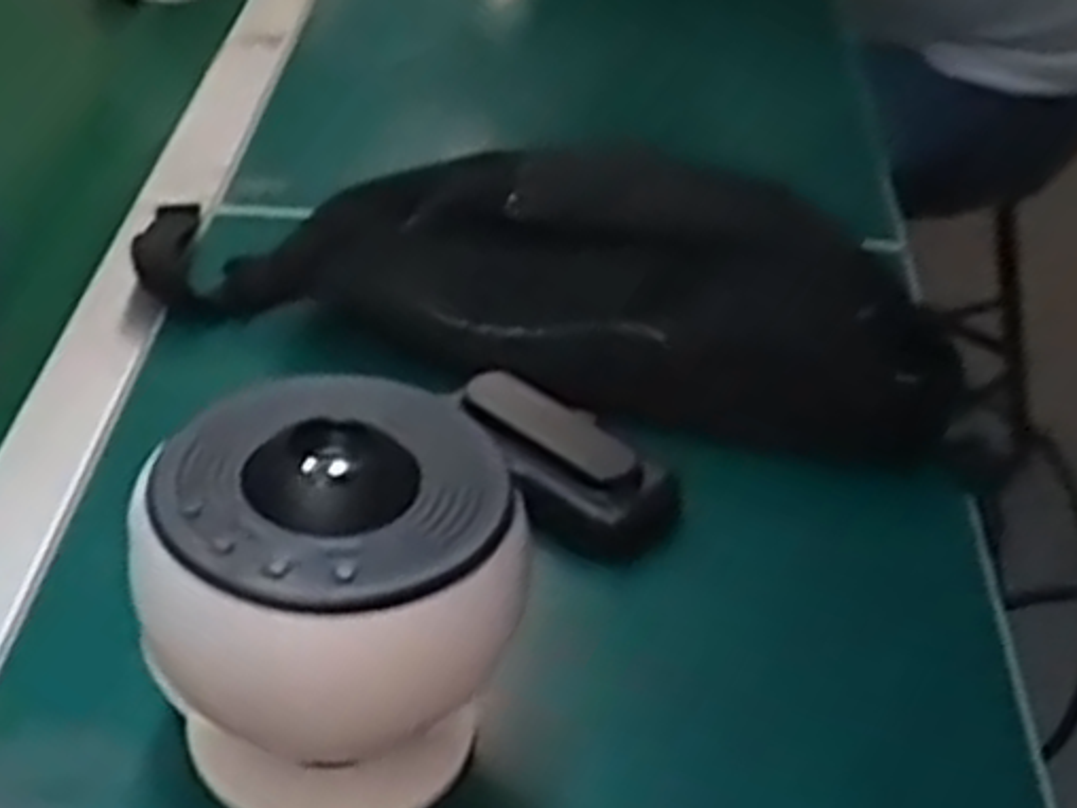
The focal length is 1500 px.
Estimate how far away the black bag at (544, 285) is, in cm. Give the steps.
Endpoints: (159, 211), (960, 380)
Real size ≈ 36.0 cm
Size in pixels = √((960 − 159)² + (380 − 211)²) = 819 px
Distance from the camera = focal length × real size ÷ size in pixels = 1500 × 36.0 ÷ 819 = 65.9 cm
